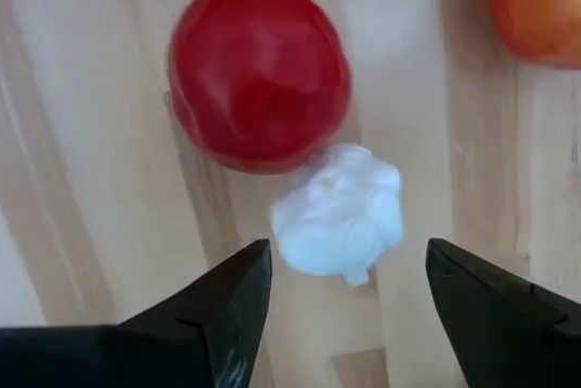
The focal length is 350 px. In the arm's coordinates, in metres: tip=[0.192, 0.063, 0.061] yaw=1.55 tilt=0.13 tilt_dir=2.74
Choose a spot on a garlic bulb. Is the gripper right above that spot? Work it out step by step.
Garlic bulb: at (337, 211)
Going straight down, the gripper lands at: (346, 237)
Offset right in the picture ≈ -0.003 m
Offset up in the picture ≈ 0.008 m
Picture right, in the arm's axes = (cos(yaw), sin(yaw)) = (cos(1.55), sin(1.55)) = (0.021, 1.000)
Picture up, in the arm's axes = (-sin(yaw), cos(yaw)) = (-1.000, 0.021)
Move = offset right × picture right + offset up × picture up = -0.003 × (0.021, 1.000) + 0.008 × (-1.000, 0.021) = (-0.008, -0.003) m
Goal = tip + move = (0.192, 0.063) + (-0.008, -0.003) = (0.184, 0.060) m
Distance to move = √((-0.008)² + (-0.003)²) = 0.009 m
Lined up (within 0.02 m)? 0.009 < 0.02, so yes
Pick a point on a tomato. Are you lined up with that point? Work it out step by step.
Tomato: at (260, 80)
Going straight down, the gripper lands at: (346, 237)
Offset right in the picture ≈ -0.028 m
Offset up in the picture ≈ 0.052 m
Picture right, in the arm's axes = (cos(yaw), sin(yaw)) = (cos(1.55), sin(1.55)) = (0.021, 1.000)
Picture up, in the arm's axes = (-sin(yaw), cos(yaw)) = (-1.000, 0.021)
Move = offset right × picture right + offset up × picture up = -0.028 × (0.021, 1.000) + 0.052 × (-1.000, 0.021) = (-0.053, -0.027) m
Goal = tip + move = (0.192, 0.063) + (-0.053, -0.027) = (0.139, 0.036) m
Distance to move = √((-0.053)² + (-0.027)²) = 0.059 m
Lined up (within 0.02 m)? 0.059 ≥ 0.02, so no
